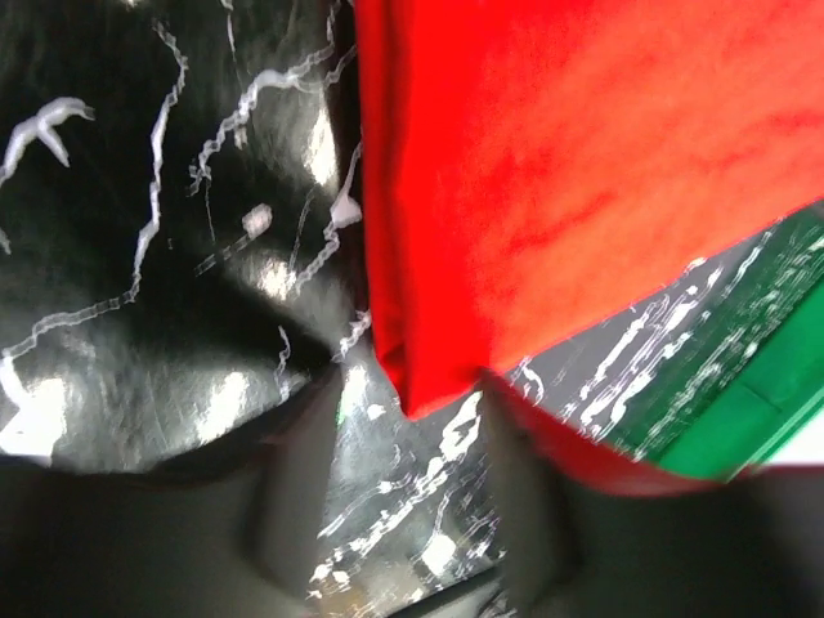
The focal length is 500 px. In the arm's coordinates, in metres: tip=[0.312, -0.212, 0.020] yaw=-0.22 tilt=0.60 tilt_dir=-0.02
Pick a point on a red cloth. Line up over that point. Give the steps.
Red cloth: at (561, 151)
Where the gripper would land: (407, 378)
Error right in the image ~ 0.046 m
Error up in the image ~ 0.060 m
Image right, in the arm's axes = (cos(yaw), sin(yaw)) = (cos(-0.22), sin(-0.22)) = (0.976, -0.218)
Image up, in the arm's axes = (-sin(yaw), cos(yaw)) = (0.218, 0.976)
Move = error right * image right + error up * image up = 0.046 * (0.976, -0.218) + 0.060 * (0.218, 0.976) = (0.058, 0.049) m
New position = tip + move = (0.312, -0.212) + (0.058, 0.049) = (0.370, -0.163) m
Distance to move = sqrt(0.058**2 + 0.049**2) = 0.076 m
Lined up to begin with (within 0.02 m)? 0.076 >= 0.02, so no
